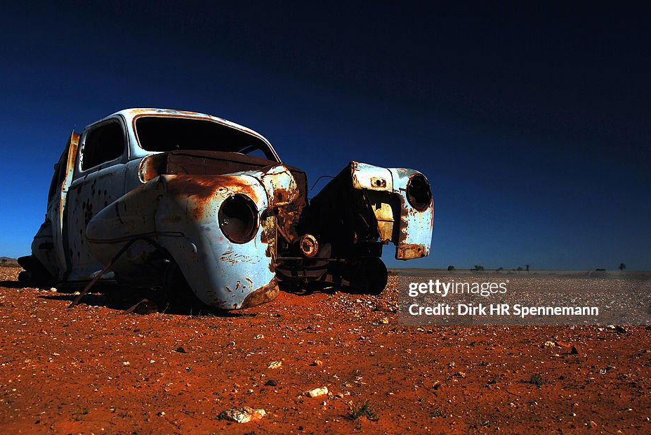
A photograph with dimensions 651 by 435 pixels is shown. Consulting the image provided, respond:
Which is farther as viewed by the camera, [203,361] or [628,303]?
[628,303]

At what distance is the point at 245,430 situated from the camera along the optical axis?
1.98 metres

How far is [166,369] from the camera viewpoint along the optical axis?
110 inches

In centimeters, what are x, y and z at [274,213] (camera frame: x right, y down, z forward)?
(-57, -5, 494)

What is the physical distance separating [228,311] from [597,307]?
6.27 meters

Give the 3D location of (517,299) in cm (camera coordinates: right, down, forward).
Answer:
(348, 147, 796)

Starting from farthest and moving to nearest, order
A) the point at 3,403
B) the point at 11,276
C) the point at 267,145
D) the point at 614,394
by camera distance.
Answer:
the point at 11,276 → the point at 267,145 → the point at 614,394 → the point at 3,403

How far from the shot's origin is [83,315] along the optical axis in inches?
171

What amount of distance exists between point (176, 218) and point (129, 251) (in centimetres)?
105

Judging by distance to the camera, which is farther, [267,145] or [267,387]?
[267,145]

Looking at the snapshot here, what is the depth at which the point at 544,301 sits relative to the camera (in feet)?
25.1

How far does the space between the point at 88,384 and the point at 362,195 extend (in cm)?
383

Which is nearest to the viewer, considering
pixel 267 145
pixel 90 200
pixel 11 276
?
pixel 90 200

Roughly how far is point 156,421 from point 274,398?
24.2 inches

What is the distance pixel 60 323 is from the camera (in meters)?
3.95

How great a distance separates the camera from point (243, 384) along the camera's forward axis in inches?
102

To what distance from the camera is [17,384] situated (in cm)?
244

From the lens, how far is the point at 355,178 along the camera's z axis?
5.47m

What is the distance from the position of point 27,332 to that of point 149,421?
2.23m

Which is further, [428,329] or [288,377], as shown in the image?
[428,329]

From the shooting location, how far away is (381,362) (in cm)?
321

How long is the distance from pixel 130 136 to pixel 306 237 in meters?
2.73

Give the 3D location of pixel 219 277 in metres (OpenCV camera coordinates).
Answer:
(-0.99, 0.56, 4.11)
